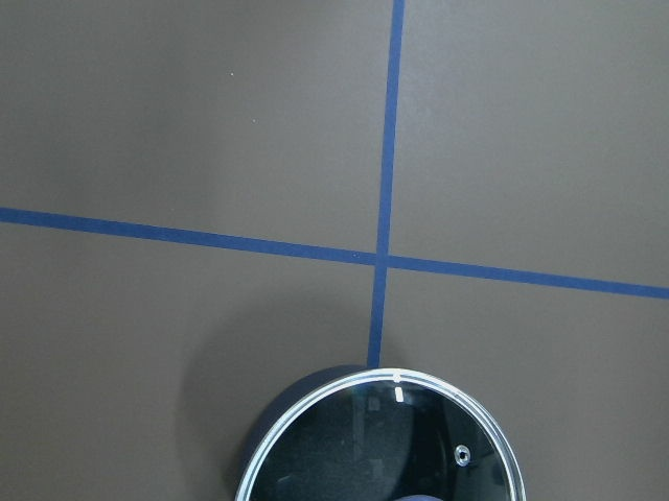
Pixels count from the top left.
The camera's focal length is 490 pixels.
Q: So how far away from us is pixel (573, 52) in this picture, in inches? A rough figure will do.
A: About 17 in.
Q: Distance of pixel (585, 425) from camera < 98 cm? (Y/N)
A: Y
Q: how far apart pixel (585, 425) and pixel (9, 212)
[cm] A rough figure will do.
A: They're about 47 cm apart.
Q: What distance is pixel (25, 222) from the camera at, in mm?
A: I'd estimate 335 mm.
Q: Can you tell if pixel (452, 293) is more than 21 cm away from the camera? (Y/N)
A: Y
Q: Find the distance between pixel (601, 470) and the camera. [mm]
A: Roughly 404 mm from the viewpoint.
